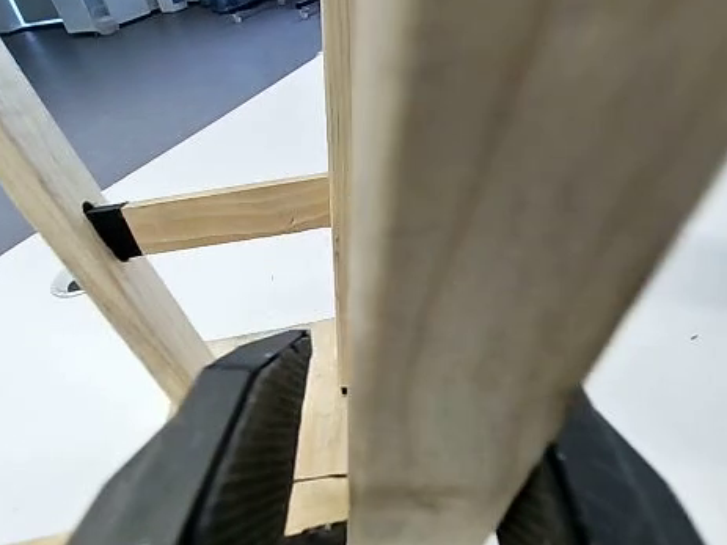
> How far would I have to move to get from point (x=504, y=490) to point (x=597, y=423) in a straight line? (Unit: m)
roughly 0.016 metres
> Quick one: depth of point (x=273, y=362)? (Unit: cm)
roughly 7.6 centimetres
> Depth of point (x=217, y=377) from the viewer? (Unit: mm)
roughly 74 millimetres
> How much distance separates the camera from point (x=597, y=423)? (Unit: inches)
roughly 2.4 inches
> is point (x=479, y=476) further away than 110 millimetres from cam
no
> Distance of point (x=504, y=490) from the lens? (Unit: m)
roughly 0.063 metres
